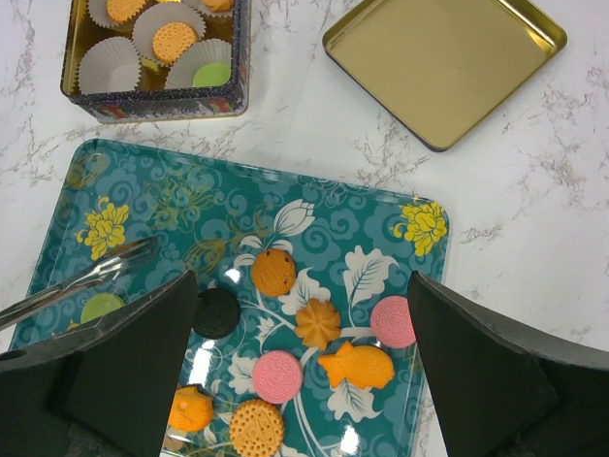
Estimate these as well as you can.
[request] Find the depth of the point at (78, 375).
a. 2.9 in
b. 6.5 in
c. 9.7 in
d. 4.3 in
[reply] a. 2.9 in
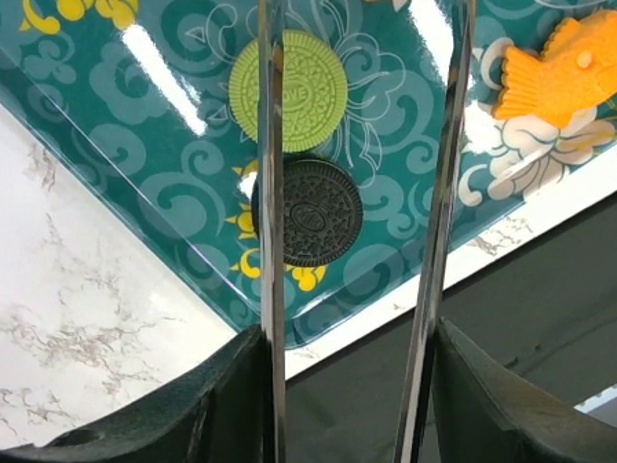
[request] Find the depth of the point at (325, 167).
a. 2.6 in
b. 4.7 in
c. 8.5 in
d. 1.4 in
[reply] c. 8.5 in
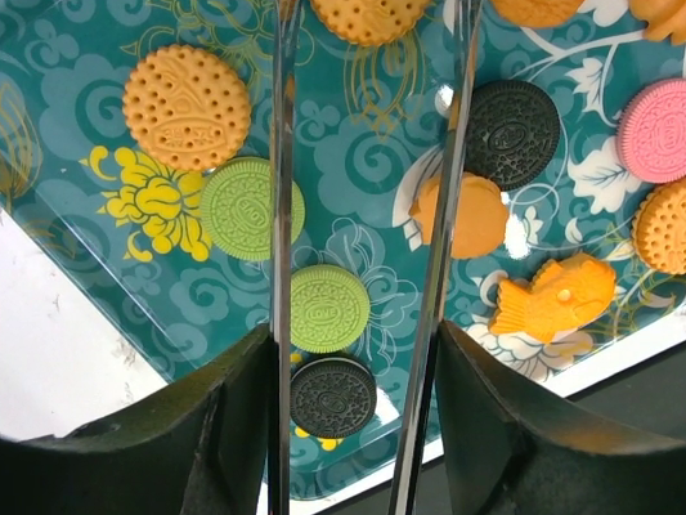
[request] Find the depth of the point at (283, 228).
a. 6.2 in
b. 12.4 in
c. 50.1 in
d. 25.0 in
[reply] a. 6.2 in
